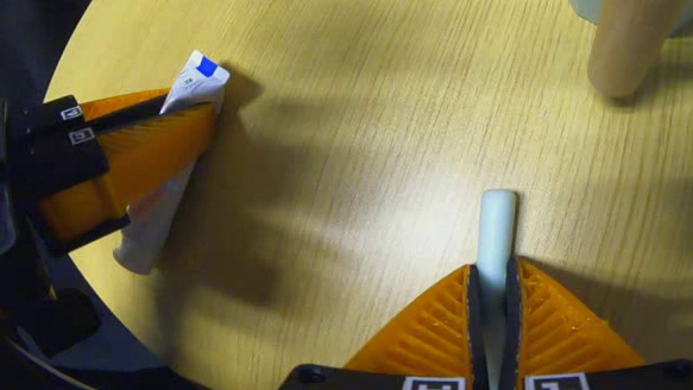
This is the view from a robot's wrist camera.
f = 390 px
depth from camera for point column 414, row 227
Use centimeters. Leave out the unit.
16.1
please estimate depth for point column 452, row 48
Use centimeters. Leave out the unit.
16.0
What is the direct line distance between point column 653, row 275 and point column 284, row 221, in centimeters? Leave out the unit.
17.0
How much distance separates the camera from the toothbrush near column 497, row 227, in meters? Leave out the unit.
0.137
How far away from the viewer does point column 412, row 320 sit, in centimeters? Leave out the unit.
11.2
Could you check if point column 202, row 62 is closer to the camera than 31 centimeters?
yes
